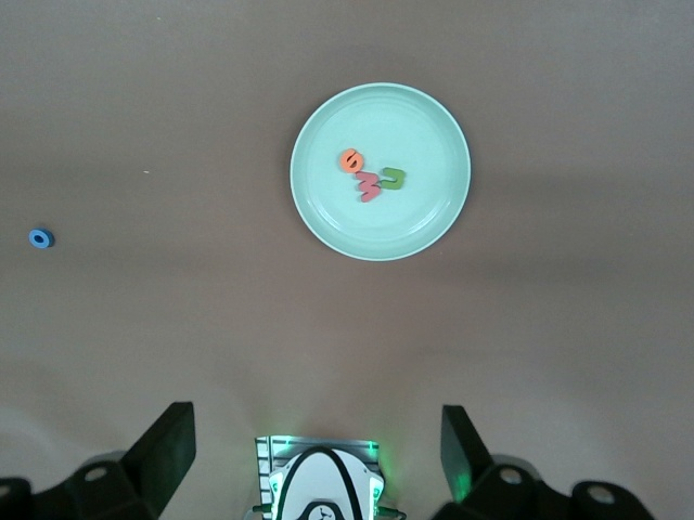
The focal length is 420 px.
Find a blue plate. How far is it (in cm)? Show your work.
Location: (396, 125)
Opposite edges: (291, 172), (470, 172)
Size in the image = 470 - 291 = 179 px
Actual size ~ 19.6 cm
Depth = focal length * actual size / size in the image = 420 * 19.6 / 179 = 46.0 cm
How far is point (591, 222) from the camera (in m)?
0.502
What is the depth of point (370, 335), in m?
0.579
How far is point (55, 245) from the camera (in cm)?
53.4
